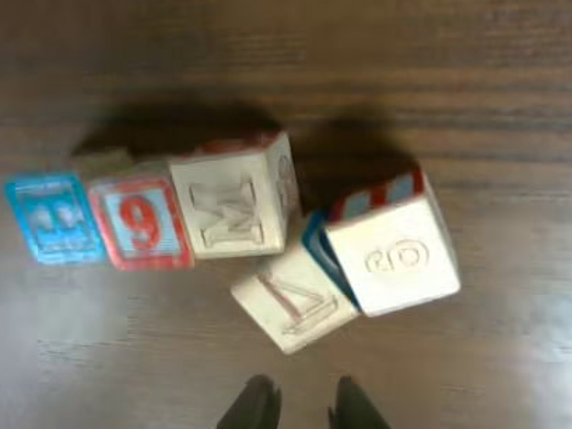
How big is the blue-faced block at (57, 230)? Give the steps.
True size ~ 3.1 cm
Edge pixels: (37, 173), (69, 262)
Size in the image = sqrt((69 - 37)**2 + (262 - 173)**2) = 95 px
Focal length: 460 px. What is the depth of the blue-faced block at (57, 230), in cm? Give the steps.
Depth = focal length * true size / size in the image = 460 * 3.1 / 95 = 15.0 cm
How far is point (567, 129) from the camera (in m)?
0.133
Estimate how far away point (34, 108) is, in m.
0.167
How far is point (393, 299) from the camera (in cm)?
13.3
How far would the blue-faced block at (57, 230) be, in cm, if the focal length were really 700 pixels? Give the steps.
Depth = focal length * true size / size in the image = 700 * 3.1 / 95 = 22.8 cm
